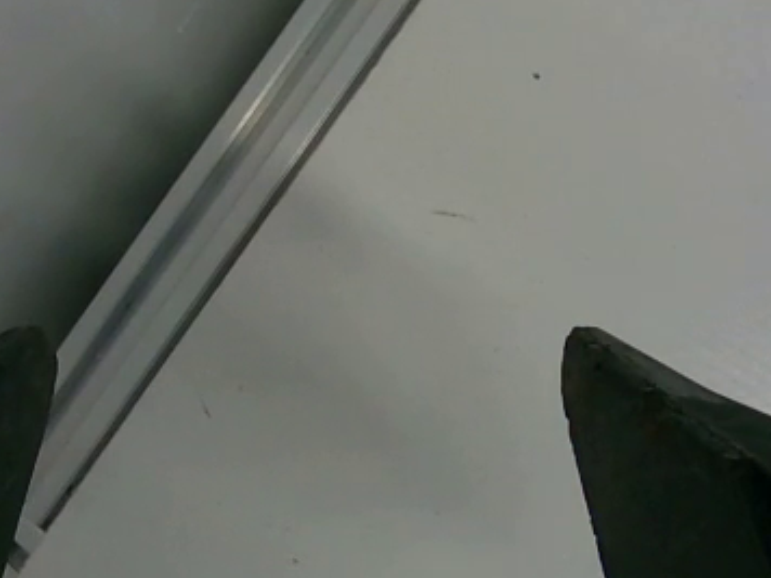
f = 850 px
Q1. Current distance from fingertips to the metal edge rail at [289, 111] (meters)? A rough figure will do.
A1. 0.17 m from the fingertips.

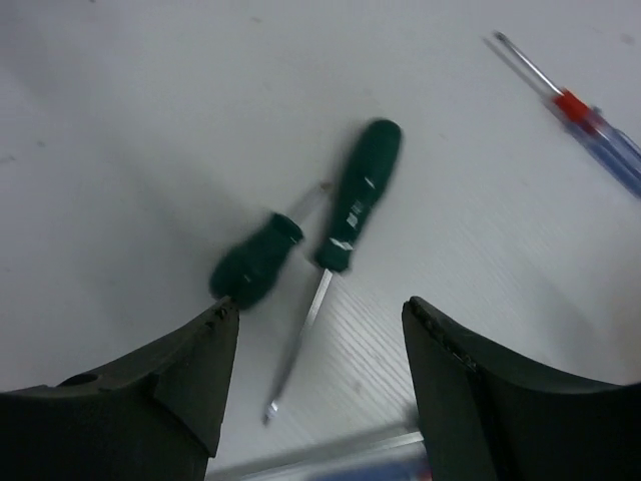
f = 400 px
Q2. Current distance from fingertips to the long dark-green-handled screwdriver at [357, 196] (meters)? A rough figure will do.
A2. 0.09 m from the fingertips.

